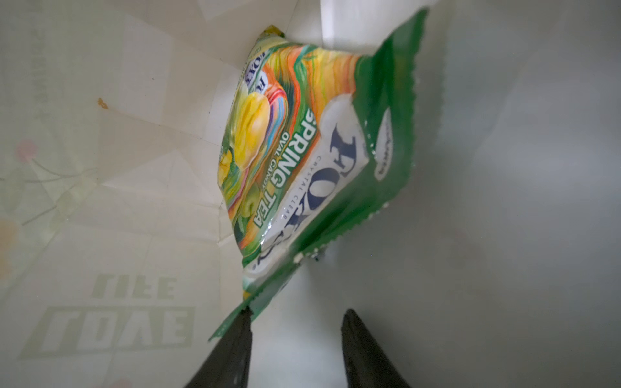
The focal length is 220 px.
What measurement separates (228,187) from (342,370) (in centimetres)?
13.5

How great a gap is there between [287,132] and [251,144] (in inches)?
1.59

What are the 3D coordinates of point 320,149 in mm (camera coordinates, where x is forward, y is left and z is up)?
(104, -11, 20)

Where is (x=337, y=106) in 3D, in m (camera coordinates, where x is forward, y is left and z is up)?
(0.093, -0.017, 0.035)

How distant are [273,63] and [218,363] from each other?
14.2 cm

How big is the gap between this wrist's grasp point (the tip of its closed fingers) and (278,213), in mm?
49

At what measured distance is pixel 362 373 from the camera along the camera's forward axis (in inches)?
2.59

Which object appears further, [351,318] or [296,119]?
[296,119]

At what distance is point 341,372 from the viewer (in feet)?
0.369

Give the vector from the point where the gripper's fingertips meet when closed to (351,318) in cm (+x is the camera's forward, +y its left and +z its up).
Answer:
(-1.4, -2.1, 0.7)

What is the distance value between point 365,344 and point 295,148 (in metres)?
0.084

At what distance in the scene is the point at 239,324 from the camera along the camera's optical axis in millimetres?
81

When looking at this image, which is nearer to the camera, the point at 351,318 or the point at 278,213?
the point at 351,318

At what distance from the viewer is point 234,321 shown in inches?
3.25

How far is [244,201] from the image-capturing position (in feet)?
0.498

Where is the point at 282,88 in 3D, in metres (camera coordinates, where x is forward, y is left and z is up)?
(0.125, 0.008, 0.057)

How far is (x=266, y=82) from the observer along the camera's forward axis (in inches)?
5.52

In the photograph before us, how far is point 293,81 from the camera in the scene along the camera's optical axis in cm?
11.6

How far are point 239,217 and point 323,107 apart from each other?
0.305 ft

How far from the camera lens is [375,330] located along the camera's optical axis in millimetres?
102

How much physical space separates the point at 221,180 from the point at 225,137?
3.5 centimetres

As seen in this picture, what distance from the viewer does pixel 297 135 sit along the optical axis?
0.112 meters
